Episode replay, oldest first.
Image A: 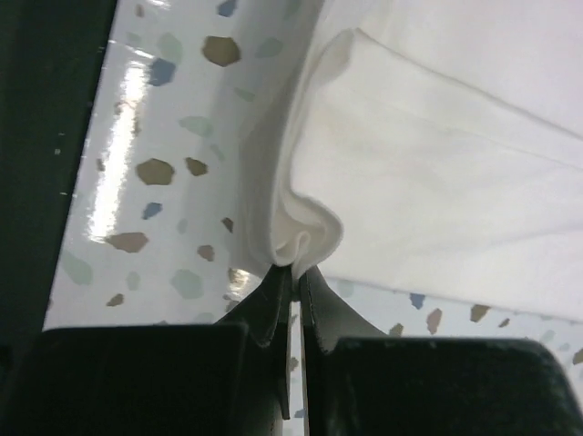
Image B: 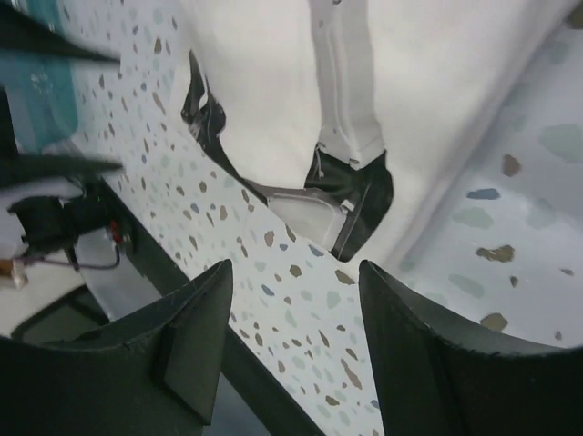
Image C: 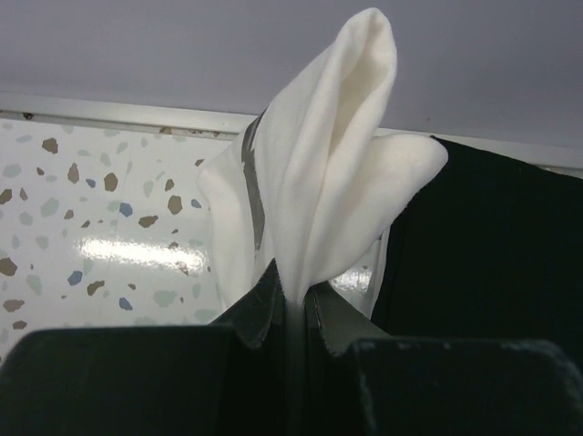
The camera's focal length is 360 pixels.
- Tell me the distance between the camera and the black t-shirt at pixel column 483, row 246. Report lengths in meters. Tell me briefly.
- Around 0.290 meters.
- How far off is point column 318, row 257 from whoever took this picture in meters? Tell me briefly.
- It's roughly 0.110 meters from the lens.
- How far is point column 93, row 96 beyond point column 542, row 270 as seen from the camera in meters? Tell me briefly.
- Estimated 0.069 meters.
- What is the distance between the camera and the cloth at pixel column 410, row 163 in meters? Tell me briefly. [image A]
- 0.220 meters or so.
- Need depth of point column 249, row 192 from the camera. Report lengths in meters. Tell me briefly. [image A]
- It's about 0.194 meters away.
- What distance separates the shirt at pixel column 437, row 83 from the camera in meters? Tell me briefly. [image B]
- It's 0.159 meters away.
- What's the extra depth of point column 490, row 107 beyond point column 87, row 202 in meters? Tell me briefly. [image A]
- Around 0.043 meters, I think.
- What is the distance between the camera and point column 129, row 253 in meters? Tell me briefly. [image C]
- 0.344 meters.
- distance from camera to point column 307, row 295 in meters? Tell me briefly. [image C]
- It's roughly 0.103 meters from the lens.
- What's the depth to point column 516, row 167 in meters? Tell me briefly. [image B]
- About 0.170 meters from the camera.
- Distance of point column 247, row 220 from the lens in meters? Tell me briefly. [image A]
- That's 0.198 meters.
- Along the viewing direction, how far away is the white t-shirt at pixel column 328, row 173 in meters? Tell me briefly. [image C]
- Roughly 0.110 meters from the viewpoint.
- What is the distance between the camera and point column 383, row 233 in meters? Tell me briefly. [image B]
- 0.212 meters from the camera.
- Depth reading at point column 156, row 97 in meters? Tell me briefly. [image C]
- The depth is 0.343 meters.
